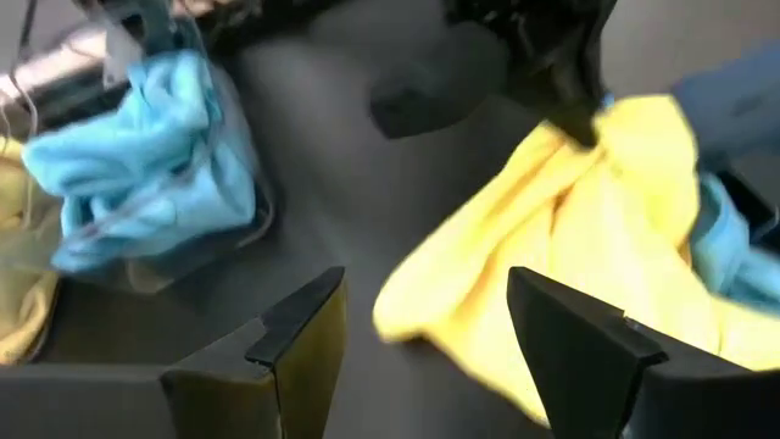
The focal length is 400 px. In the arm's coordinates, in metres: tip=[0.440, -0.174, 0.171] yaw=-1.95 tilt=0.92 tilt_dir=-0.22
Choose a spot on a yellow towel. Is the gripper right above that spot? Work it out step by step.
Yellow towel: pixel (573, 232)
Spot straight below the gripper: (464, 389)
Offset right in the picture ≈ 0.070 m
Offset up in the picture ≈ 0.069 m
Picture right, in the arm's axes = (cos(yaw), sin(yaw)) = (cos(-1.95), sin(-1.95)) = (-0.370, -0.929)
Picture up, in the arm's axes = (-sin(yaw), cos(yaw)) = (0.929, -0.370)
Move = offset right · picture right + offset up · picture up = 0.070 · (-0.370, -0.929) + 0.069 · (0.929, -0.370) = (0.038, -0.091) m
Target = tip + move = (0.440, -0.174) + (0.038, -0.091) = (0.478, -0.265) m
Length of the move = √(0.038² + (-0.091)²) = 0.099 m
Lined up (within 0.02 m)? 0.099 ≥ 0.02, so no
